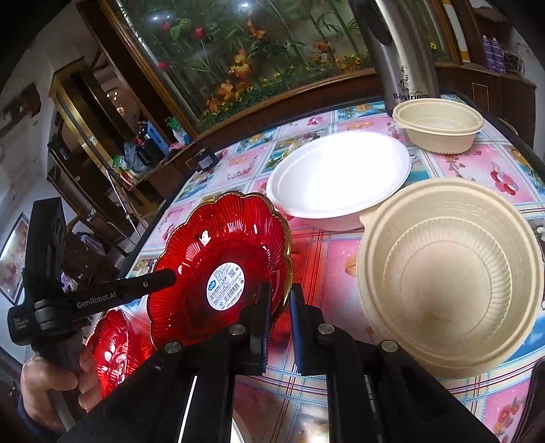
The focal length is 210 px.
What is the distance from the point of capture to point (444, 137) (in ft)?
0.566

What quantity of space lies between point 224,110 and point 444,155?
1332 millimetres

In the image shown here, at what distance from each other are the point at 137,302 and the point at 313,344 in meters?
0.364

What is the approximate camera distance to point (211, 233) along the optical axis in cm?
20.7

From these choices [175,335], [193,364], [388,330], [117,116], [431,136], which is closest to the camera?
[193,364]

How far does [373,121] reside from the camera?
0.337m

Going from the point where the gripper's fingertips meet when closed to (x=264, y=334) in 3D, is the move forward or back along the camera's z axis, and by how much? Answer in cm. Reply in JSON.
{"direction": "back", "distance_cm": 5.2}

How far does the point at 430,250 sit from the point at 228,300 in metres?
0.181

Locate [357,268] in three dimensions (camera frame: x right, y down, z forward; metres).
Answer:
(0.052, 0.022, 0.128)

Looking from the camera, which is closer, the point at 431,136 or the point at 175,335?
the point at 175,335

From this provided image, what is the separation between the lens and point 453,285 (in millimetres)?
120

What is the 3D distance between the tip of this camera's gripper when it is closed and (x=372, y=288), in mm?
58

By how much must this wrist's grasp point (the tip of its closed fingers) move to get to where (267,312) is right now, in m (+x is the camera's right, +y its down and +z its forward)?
(-0.006, -0.001, -0.038)

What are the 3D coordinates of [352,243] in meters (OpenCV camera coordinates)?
(0.072, 0.009, 0.195)

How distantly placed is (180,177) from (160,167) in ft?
0.637

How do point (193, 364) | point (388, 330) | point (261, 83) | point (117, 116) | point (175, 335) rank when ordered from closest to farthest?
point (193, 364), point (388, 330), point (175, 335), point (261, 83), point (117, 116)

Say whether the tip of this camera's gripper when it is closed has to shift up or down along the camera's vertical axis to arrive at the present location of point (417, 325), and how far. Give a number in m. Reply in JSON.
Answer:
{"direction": "down", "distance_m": 0.031}

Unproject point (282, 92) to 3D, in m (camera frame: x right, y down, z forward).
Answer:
(0.026, -0.837, 1.027)

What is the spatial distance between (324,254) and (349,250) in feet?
0.084

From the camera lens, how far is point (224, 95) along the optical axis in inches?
42.73

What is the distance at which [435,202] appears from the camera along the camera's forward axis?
0.136 meters

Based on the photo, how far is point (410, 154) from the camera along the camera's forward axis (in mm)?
236

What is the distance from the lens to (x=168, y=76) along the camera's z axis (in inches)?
40.01

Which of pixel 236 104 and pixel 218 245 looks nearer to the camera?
pixel 218 245

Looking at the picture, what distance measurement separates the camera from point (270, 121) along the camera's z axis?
114.0 cm

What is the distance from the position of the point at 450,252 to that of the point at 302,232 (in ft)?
0.513

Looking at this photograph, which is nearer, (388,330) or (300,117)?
(388,330)
